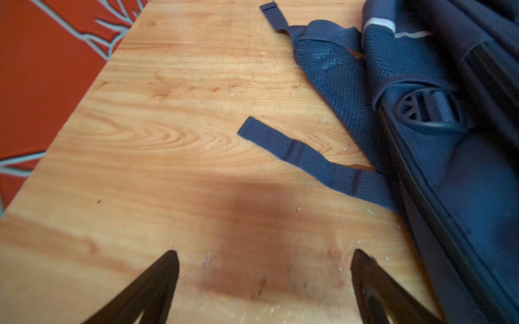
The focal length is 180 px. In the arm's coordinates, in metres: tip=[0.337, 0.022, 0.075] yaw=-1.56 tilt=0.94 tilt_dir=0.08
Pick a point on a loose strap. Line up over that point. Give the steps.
Loose strap: pixel (308, 163)
Where the gripper would land: (268, 258)
Error right in the picture ≈ 0.040 m
Error up in the picture ≈ 0.075 m
Picture right, in the arm's axes = (cos(yaw), sin(yaw)) = (cos(-1.56), sin(-1.56)) = (0.011, -1.000)
Picture up, in the arm's axes = (-sin(yaw), cos(yaw)) = (1.000, 0.011)
Move = error right × picture right + error up × picture up = 0.040 × (0.011, -1.000) + 0.075 × (1.000, 0.011) = (0.075, -0.039) m
Goal = tip + move = (0.337, 0.022) + (0.075, -0.039) = (0.412, -0.017) m
Distance to move = √(0.075² + (-0.039)²) = 0.085 m
Lined up to begin with (within 0.02 m)? 0.085 ≥ 0.02, so no
